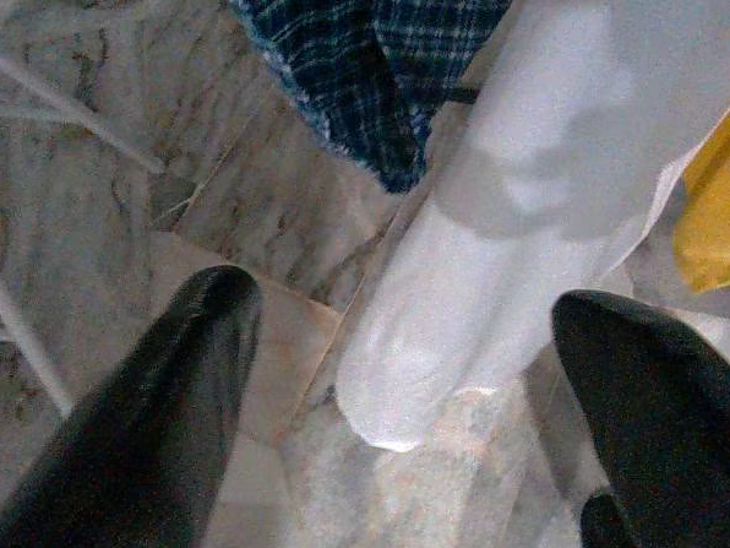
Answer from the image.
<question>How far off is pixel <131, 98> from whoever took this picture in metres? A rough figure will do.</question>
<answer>Around 0.86 m.</answer>
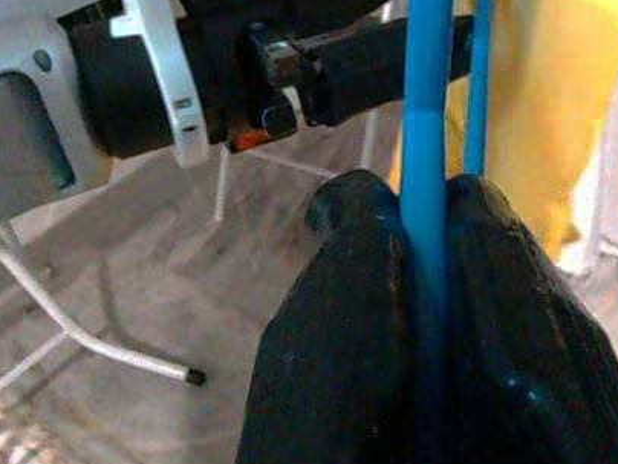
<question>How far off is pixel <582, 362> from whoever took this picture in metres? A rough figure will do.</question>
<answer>Around 0.06 m.</answer>
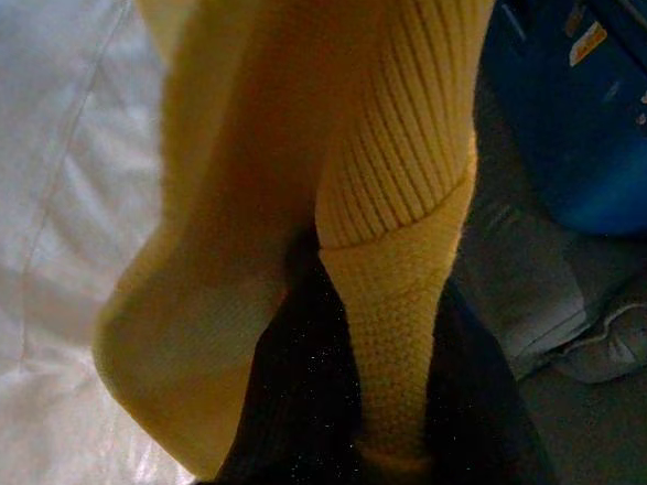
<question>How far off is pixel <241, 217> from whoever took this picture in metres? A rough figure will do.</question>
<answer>Around 0.08 m.</answer>
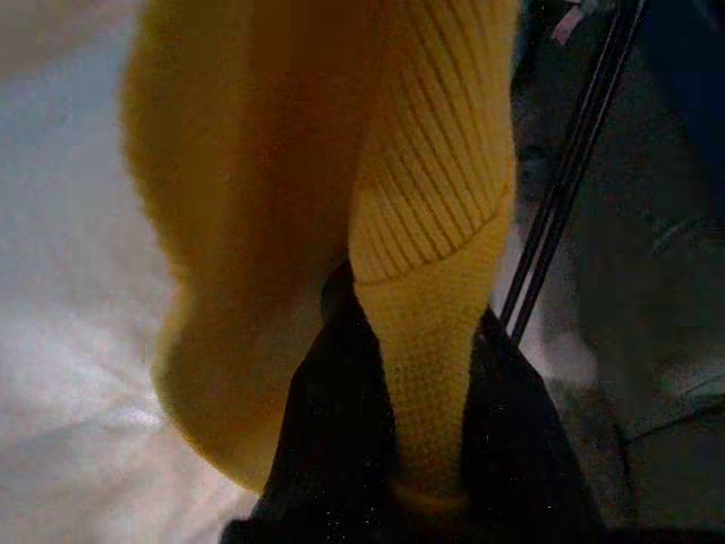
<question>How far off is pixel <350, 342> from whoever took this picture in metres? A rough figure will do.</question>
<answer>Around 0.06 m.</answer>
